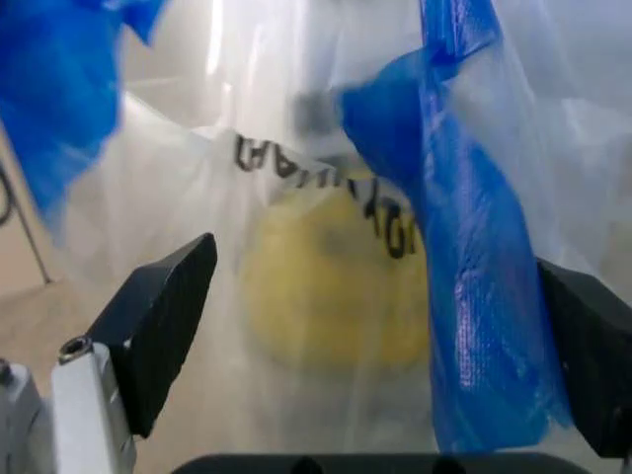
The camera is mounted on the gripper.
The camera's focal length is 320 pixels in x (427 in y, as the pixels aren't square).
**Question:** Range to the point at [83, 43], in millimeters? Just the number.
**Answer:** 106

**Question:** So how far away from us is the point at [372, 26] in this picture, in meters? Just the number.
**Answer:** 0.183

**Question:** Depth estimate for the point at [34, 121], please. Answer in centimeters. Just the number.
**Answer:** 10.9

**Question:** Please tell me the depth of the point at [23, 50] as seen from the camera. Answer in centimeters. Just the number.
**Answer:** 10.2

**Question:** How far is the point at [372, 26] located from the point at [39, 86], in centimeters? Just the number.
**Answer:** 15.7

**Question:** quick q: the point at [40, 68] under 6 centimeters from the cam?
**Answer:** Nope.

